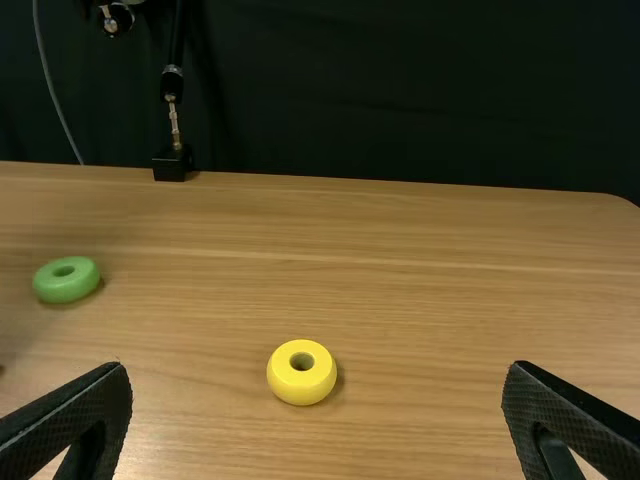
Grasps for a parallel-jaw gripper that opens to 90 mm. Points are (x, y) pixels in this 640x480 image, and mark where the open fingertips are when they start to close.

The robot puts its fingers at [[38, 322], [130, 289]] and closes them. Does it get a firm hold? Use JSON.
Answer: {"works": false, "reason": "misses"}

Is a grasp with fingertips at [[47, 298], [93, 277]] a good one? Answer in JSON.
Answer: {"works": false, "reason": "too_narrow"}

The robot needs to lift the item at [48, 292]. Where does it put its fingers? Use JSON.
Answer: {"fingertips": [[23, 299], [112, 272]]}

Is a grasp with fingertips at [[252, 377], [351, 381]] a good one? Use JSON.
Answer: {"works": true}

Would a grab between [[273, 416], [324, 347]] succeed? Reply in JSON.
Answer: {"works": true}

